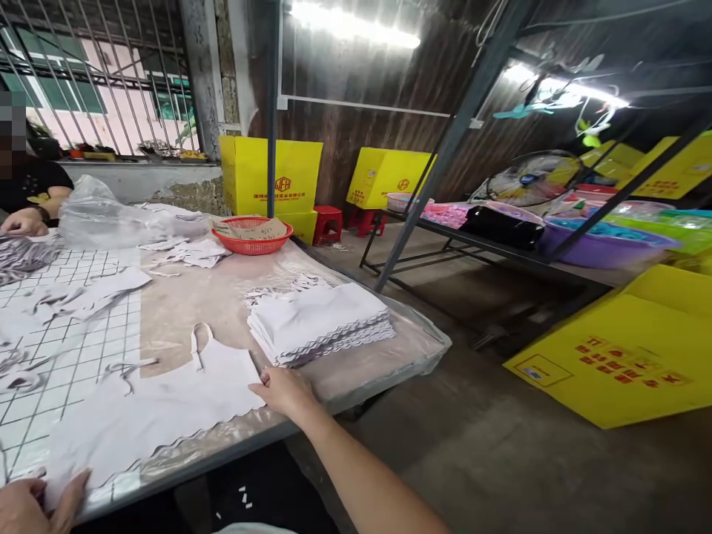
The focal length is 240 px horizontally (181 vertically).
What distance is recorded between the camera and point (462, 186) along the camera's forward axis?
4153mm

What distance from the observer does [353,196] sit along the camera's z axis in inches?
101.41

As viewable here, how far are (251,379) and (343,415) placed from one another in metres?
0.78

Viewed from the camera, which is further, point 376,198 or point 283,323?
point 376,198

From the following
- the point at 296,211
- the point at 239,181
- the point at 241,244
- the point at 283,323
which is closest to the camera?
the point at 283,323

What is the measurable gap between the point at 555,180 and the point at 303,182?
177.2 cm

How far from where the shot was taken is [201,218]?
91.8cm

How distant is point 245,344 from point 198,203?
78.91 inches

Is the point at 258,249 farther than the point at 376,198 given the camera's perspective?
No

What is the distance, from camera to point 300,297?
0.54m

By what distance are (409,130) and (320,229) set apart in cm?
162.7

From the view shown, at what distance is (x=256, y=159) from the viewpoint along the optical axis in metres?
1.51

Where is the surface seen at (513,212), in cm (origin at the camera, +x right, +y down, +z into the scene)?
(90.5, -44.0, 175.1)

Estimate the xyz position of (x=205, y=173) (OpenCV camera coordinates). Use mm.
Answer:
(-1212, -1032, 1689)

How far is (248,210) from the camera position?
1642 mm

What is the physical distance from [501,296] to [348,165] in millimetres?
2028

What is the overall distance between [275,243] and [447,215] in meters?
1.36

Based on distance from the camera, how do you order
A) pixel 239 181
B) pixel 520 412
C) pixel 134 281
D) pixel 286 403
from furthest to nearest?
pixel 239 181, pixel 520 412, pixel 134 281, pixel 286 403

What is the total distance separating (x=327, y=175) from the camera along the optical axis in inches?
92.70

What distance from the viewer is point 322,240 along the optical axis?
2.40 m

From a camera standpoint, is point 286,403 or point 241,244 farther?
point 241,244

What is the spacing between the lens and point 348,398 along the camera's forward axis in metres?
0.44

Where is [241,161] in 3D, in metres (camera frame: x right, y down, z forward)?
(-0.766, -0.959, 1.459)
